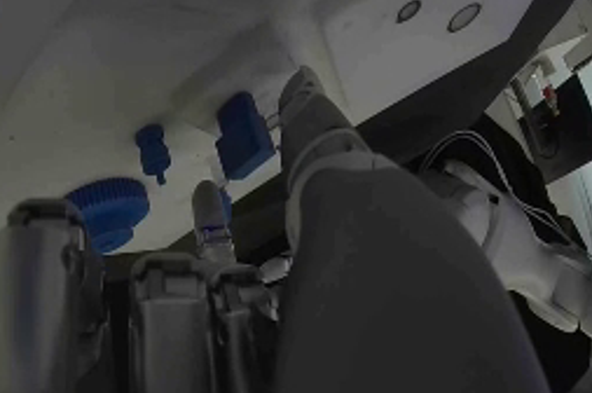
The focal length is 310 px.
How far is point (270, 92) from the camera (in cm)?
14.5
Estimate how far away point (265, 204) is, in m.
0.394
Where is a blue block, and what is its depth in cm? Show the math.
Pixel: (244, 141)
Endpoints: (217, 143), (266, 127)
Size in the image = √((266 − 217)² + (143 − 127)²) = 52 px
Actual size ≈ 2.2 cm
Depth = focal length × actual size ÷ size in the image = 310 × 2.2 ÷ 52 = 13.1 cm
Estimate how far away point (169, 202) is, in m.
0.231
